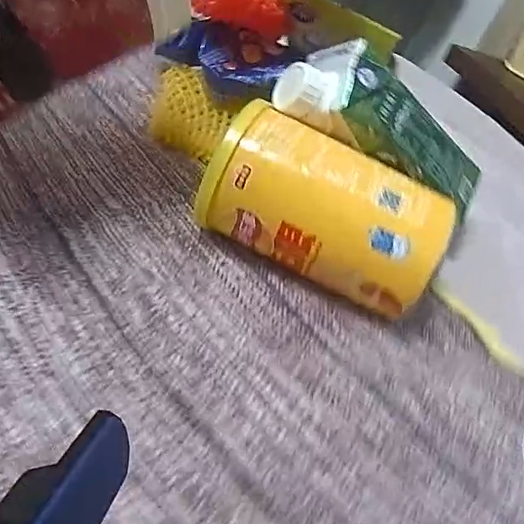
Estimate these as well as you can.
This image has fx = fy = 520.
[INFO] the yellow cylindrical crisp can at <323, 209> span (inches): 4.2
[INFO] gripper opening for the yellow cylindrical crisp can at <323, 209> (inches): 2.4
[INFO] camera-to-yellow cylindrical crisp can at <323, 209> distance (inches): 8.6
